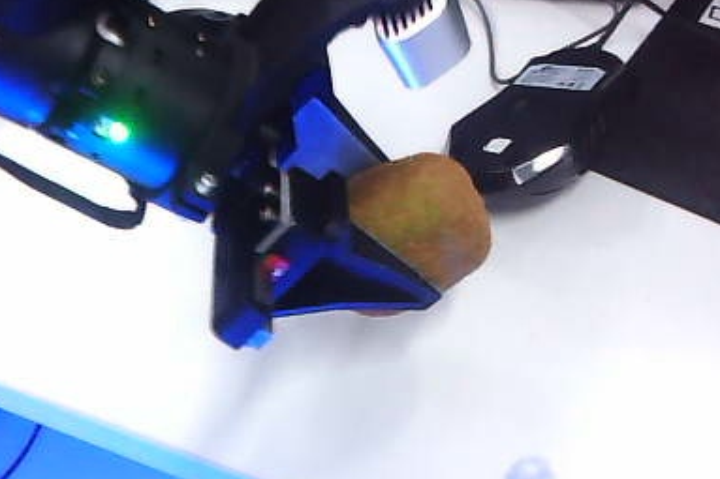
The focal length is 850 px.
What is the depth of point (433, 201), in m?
0.33
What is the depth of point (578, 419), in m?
0.35
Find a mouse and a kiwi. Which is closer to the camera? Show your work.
Mouse: at (534, 119), depth ~ 41.7 cm
Kiwi: at (433, 215), depth ~ 32.7 cm
Depths: 32.7 < 41.7
Closer: kiwi
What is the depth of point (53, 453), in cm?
114.6
